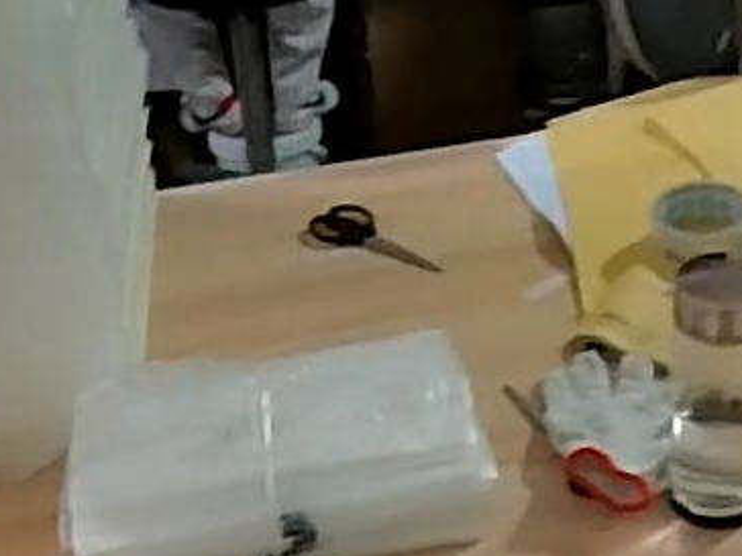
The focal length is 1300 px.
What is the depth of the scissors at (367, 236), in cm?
130.9
